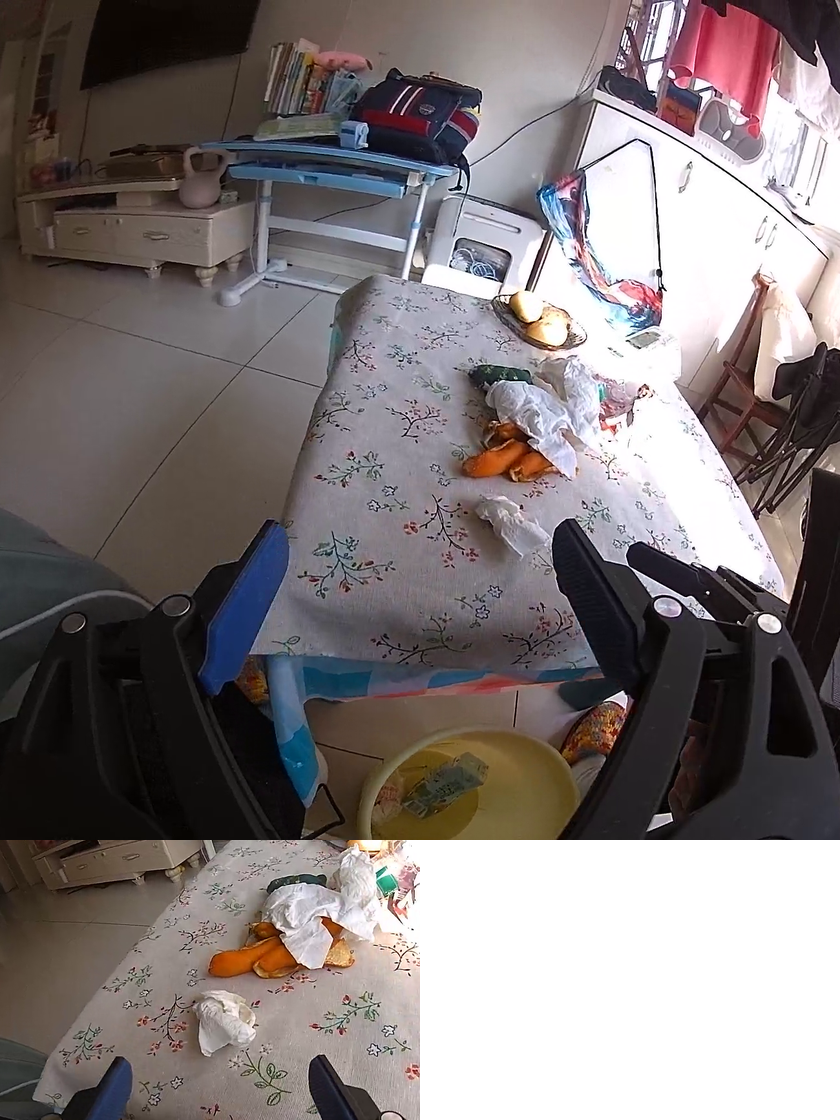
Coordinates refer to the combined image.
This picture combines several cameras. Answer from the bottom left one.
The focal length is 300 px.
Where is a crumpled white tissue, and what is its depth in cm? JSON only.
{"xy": [224, 1022], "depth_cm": 18.6}
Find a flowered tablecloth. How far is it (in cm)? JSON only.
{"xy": [414, 1023], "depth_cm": 16.7}
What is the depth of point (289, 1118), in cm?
14.9
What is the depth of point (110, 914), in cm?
153.8
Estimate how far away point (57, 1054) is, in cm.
23.0
